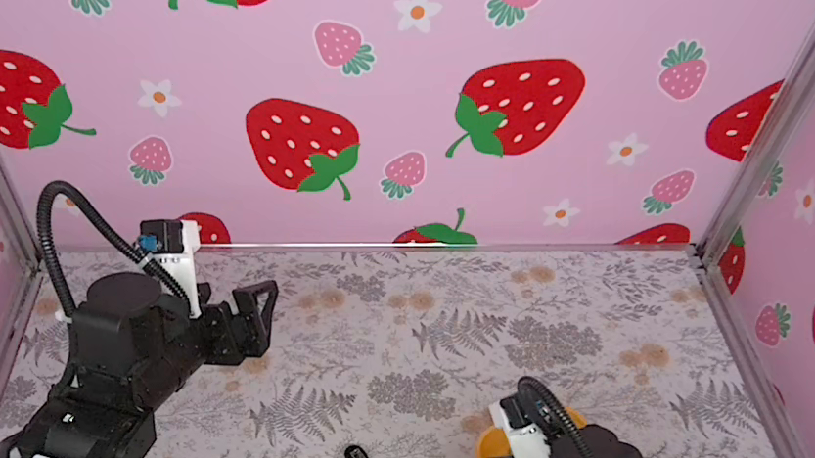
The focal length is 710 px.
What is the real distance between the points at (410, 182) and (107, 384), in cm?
73.9
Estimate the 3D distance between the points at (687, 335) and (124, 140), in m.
0.934
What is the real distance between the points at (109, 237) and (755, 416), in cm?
93.4
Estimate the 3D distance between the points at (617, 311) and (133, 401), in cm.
85.8
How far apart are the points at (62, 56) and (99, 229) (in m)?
0.520
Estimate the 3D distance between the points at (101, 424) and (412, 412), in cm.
57.3
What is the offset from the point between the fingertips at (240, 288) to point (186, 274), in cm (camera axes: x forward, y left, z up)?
-10.0, 3.6, 0.8
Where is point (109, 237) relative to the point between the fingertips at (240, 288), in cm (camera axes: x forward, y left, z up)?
-14.5, 9.3, 3.7
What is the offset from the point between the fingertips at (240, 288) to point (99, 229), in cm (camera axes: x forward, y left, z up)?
-15.2, 9.9, 4.3
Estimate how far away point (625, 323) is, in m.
1.139
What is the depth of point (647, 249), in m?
1.273
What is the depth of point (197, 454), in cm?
99.3
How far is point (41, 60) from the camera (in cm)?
100.5
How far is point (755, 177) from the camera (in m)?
1.134
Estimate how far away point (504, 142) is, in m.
1.116
